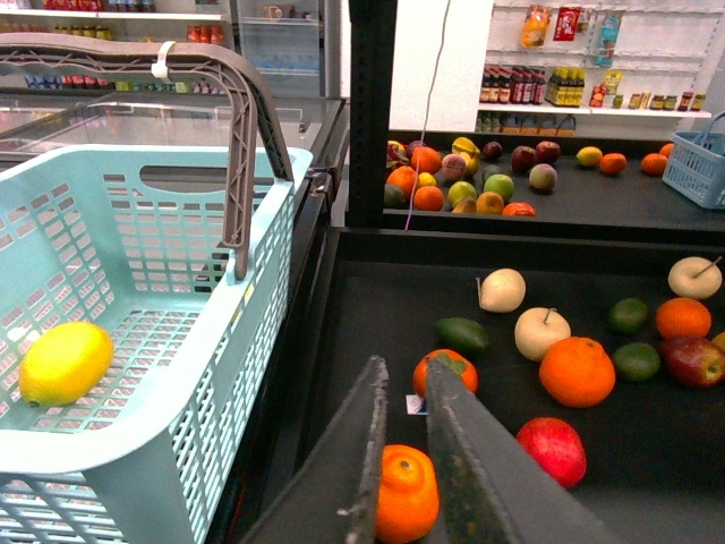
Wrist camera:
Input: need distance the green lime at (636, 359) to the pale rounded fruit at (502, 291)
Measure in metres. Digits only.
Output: 0.228
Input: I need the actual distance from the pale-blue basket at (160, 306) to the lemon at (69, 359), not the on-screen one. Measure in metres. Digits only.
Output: 0.163
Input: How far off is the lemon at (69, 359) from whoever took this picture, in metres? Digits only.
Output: 0.378
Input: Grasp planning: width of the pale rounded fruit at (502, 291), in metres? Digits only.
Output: 0.079
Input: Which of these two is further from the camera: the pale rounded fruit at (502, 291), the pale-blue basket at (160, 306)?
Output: pale rounded fruit
